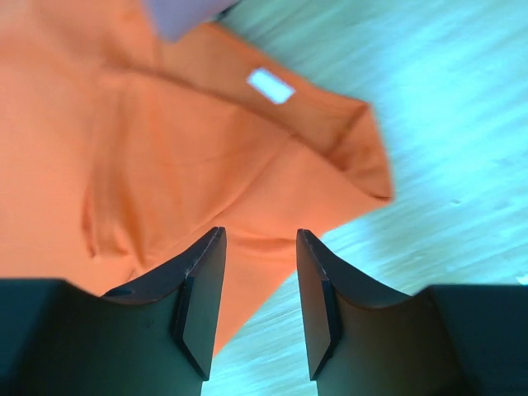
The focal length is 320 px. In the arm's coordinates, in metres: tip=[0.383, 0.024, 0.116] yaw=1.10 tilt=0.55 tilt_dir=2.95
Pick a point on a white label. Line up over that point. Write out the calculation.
White label: at (268, 84)
Going straight down, the gripper lands at: (284, 176)
Offset right in the image: about -0.012 m
Offset up in the image: about 0.066 m
Image right, in the arm's axes = (cos(yaw), sin(yaw)) = (cos(1.10), sin(1.10)) = (0.454, 0.891)
Image up, in the arm's axes = (-sin(yaw), cos(yaw)) = (-0.891, 0.454)
Move = offset right * image right + offset up * image up = -0.012 * (0.454, 0.891) + 0.066 * (-0.891, 0.454) = (-0.064, 0.019) m
New position = tip + move = (0.383, 0.024) + (-0.064, 0.019) = (0.319, 0.043) m
Distance to move = sqrt((-0.064)^2 + 0.019^2) = 0.067 m
Lined up before the move (within 0.02 m)? 0.067 >= 0.02, so no
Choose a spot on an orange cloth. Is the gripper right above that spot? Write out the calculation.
Orange cloth: at (142, 143)
Going straight down, the gripper lands at: (284, 176)
Offset right in the image: about -0.112 m
Offset up in the image: about 0.021 m
Image right, in the arm's axes = (cos(yaw), sin(yaw)) = (cos(1.10), sin(1.10)) = (0.454, 0.891)
Image up, in the arm's axes = (-sin(yaw), cos(yaw)) = (-0.891, 0.454)
Move = offset right * image right + offset up * image up = -0.112 * (0.454, 0.891) + 0.021 * (-0.891, 0.454) = (-0.070, -0.090) m
New position = tip + move = (0.383, 0.024) + (-0.070, -0.090) = (0.313, -0.066) m
Distance to move = sqrt((-0.070)^2 + (-0.090)^2) = 0.114 m
Lined up (within 0.02 m)? 0.114 >= 0.02, so no
